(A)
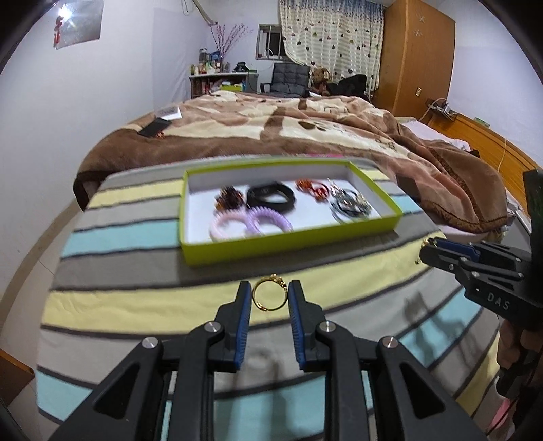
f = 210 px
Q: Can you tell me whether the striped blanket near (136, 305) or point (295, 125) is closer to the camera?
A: the striped blanket near (136, 305)
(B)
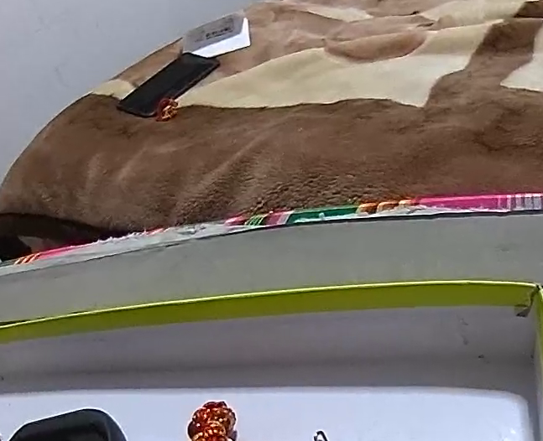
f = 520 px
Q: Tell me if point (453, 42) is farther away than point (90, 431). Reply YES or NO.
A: YES
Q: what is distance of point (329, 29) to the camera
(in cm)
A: 81.5 cm
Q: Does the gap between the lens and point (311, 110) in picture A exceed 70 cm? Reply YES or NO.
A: YES
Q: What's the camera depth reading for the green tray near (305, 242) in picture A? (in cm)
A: 21.8 cm
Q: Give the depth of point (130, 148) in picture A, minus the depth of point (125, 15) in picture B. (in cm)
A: -101.9 cm
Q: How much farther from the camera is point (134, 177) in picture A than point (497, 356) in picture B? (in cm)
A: 17.4 cm
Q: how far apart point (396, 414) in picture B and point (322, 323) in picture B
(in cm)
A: 3.8 cm
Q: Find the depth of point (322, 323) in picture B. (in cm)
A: 16.4 cm
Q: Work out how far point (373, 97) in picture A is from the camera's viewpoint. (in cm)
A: 188.4 cm
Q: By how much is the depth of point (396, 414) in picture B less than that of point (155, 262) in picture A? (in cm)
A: 4.8 cm
